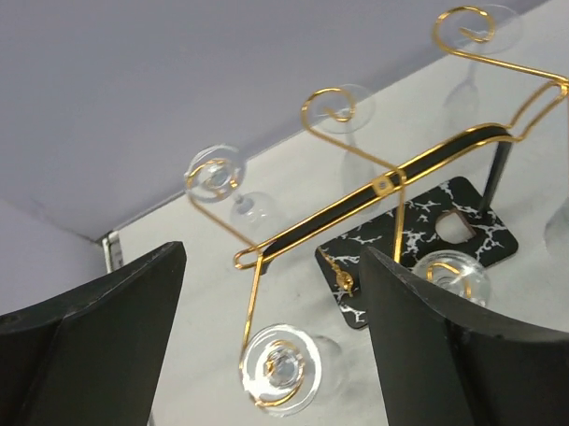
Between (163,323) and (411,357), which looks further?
(163,323)

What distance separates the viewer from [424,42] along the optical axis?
651 mm

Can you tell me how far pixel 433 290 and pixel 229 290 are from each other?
1.799 ft

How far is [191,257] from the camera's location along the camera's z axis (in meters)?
0.665

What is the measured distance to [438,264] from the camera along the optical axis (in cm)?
28.8

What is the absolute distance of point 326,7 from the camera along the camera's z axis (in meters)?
0.519

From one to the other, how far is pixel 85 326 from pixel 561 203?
627mm

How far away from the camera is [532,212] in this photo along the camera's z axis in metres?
0.530

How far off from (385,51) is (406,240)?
33.2 centimetres

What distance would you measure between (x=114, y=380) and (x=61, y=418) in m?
0.019

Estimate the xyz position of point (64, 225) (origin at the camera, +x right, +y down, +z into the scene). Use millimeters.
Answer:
(-414, 24, 680)

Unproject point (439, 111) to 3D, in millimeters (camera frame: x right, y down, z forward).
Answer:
(270, -176, 637)

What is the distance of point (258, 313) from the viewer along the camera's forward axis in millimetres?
587

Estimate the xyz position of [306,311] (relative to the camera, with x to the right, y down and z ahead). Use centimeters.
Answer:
(3.4, 15.2, 56.6)

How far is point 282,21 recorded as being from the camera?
0.508 meters

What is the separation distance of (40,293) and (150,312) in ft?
1.858

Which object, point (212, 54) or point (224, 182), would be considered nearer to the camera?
point (224, 182)

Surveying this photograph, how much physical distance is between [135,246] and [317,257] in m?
0.364

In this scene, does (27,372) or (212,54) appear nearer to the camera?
(27,372)

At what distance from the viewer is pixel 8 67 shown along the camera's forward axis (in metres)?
0.419

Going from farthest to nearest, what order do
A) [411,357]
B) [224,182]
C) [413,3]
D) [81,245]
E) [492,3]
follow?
[81,245]
[492,3]
[413,3]
[224,182]
[411,357]

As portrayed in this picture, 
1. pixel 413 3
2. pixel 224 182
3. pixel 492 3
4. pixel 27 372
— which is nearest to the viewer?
pixel 27 372

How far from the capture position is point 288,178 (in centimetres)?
67.2
